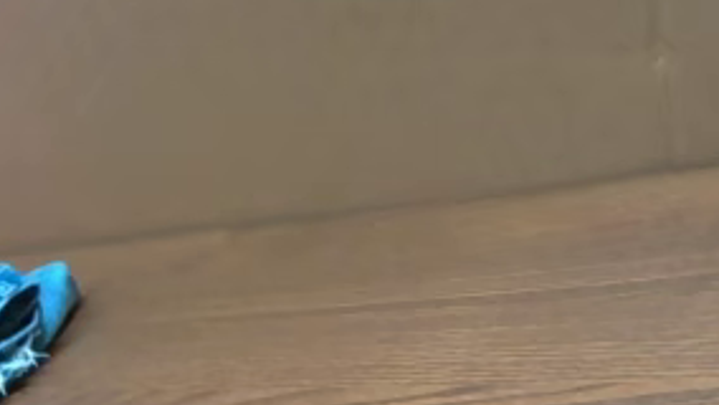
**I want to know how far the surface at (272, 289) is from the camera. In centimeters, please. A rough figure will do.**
I'd estimate 65 centimeters.

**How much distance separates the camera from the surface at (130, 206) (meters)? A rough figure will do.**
Around 0.86 meters.

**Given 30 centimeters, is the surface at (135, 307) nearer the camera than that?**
No.

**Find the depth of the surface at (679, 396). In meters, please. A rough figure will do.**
The surface at (679, 396) sits about 0.38 meters away.

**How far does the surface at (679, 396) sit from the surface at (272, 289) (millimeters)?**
approx 352 millimeters

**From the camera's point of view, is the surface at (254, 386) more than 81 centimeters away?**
No.

